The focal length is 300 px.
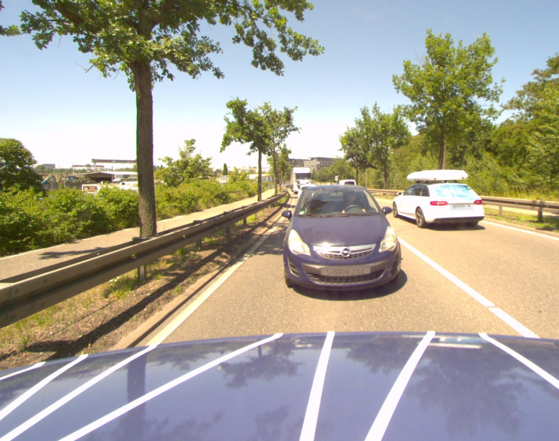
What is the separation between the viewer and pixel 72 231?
867cm

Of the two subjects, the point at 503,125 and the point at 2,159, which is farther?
the point at 503,125

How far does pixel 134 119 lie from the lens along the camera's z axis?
5546mm

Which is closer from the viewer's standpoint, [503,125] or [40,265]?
[40,265]

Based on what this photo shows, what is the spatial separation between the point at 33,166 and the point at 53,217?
20.8 ft

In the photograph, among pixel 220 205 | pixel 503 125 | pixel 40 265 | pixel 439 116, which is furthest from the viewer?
pixel 503 125

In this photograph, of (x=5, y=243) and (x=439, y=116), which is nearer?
(x=5, y=243)

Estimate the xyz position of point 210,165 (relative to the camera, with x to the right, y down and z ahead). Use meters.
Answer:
(-5.05, -4.28, 23.63)

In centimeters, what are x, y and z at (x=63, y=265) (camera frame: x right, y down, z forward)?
(-402, 81, 668)

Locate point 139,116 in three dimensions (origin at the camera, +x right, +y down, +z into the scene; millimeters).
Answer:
(-2375, -1851, 5496)

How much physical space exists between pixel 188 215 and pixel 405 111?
1281 cm

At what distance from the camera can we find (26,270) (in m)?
6.44

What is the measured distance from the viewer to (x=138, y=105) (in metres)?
5.49

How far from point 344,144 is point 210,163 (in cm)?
2214

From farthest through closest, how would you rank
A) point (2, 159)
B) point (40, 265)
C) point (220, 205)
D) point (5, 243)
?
1. point (220, 205)
2. point (2, 159)
3. point (5, 243)
4. point (40, 265)

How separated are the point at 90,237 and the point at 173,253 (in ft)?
17.0

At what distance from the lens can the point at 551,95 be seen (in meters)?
14.7

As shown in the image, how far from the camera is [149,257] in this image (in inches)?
173

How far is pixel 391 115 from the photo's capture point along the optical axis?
28308mm

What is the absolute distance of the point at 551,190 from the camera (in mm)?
15097

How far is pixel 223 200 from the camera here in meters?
21.3

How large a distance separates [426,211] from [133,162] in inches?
283

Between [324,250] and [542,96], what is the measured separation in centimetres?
2555
